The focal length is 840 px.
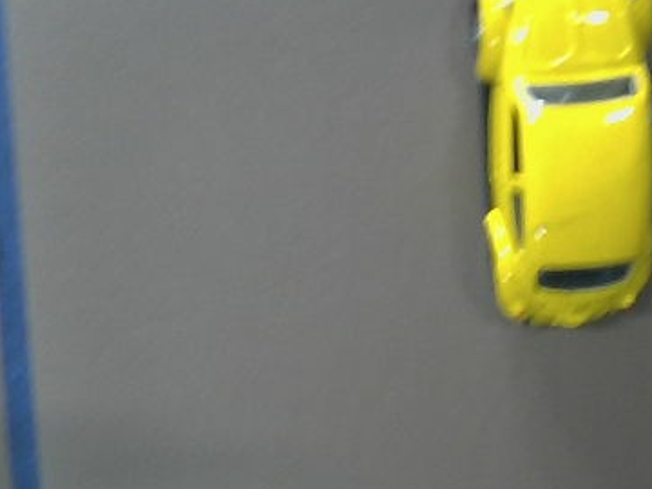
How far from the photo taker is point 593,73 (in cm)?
22.4

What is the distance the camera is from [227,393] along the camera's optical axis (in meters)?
0.276

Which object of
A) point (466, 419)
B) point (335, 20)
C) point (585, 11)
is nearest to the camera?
point (585, 11)

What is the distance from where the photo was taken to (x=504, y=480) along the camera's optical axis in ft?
0.907

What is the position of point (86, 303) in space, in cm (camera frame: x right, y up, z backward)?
(-7.7, -1.9, -27.3)

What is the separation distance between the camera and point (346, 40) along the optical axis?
0.832ft

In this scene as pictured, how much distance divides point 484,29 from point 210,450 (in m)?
0.159

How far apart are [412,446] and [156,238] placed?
107 mm

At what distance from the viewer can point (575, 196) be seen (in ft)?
0.731

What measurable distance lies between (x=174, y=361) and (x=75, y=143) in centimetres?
7.5

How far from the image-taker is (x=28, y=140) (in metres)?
0.265

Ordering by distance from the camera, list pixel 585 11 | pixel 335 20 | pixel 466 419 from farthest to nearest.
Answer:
pixel 466 419
pixel 335 20
pixel 585 11

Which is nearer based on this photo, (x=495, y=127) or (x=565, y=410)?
(x=495, y=127)

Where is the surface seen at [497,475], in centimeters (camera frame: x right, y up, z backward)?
(5.7, -7.7, -27.6)

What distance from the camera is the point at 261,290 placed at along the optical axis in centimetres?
26.9

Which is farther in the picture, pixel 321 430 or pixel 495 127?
pixel 321 430

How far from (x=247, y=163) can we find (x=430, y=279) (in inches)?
2.66

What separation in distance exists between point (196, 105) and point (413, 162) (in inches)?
2.69

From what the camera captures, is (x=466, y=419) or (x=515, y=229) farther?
(x=466, y=419)

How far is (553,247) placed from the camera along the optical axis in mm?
228

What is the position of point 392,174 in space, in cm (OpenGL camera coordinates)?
(2.0, 2.1, -26.0)

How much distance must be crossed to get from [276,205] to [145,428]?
87 millimetres

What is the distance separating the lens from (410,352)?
0.886 ft
